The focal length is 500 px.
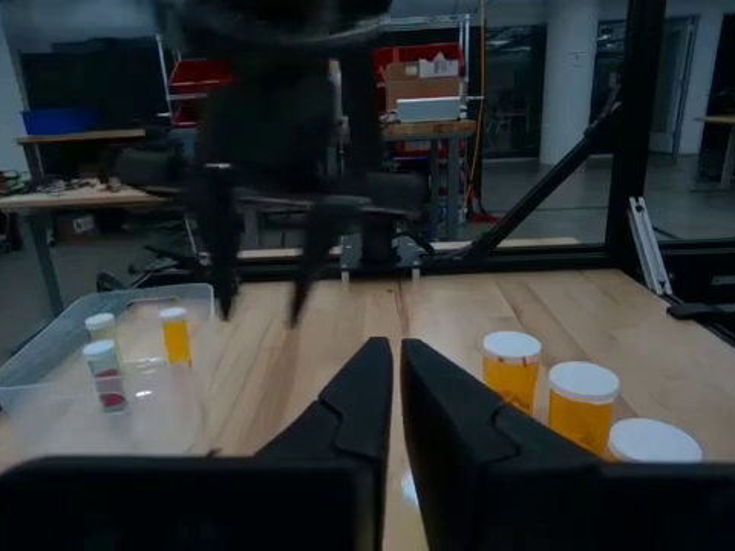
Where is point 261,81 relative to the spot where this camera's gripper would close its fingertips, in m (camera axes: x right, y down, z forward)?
(-0.059, -0.114, 0.129)

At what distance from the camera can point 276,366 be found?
53.5 cm

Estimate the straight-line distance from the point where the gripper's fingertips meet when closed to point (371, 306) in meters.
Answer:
0.571

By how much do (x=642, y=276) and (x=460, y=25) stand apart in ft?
12.873

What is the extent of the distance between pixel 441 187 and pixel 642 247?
1.903 meters

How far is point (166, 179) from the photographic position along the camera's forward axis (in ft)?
0.947

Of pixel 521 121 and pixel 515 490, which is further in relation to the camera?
pixel 521 121

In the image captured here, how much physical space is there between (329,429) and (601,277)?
0.763 metres

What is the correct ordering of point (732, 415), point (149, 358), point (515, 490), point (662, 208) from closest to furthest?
point (515, 490)
point (732, 415)
point (149, 358)
point (662, 208)

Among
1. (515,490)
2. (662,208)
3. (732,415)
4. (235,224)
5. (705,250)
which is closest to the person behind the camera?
(515,490)

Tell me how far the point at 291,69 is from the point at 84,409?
0.994 ft

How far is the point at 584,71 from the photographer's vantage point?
4.508 m

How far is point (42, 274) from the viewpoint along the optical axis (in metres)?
2.691

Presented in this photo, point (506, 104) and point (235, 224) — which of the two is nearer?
point (235, 224)

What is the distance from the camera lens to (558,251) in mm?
819

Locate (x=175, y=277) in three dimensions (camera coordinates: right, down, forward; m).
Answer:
(-0.288, 0.004, 0.736)

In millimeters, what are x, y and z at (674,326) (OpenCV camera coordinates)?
(358, 60, 580)

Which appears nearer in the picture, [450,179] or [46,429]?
[46,429]

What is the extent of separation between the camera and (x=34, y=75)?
4.056 m

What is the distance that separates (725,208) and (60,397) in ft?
14.658

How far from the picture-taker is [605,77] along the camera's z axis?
14.809 ft

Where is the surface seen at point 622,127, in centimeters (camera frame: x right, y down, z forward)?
(36.6, -21.2, 71.7)

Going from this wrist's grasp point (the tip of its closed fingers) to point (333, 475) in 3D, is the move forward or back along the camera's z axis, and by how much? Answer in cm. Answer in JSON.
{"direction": "back", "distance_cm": 7.4}

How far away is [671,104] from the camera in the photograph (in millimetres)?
4879

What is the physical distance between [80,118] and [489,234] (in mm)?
3717

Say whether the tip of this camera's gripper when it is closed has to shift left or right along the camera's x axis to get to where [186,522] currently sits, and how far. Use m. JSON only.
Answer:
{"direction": "left", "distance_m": 0.021}

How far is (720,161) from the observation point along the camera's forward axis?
15.011ft
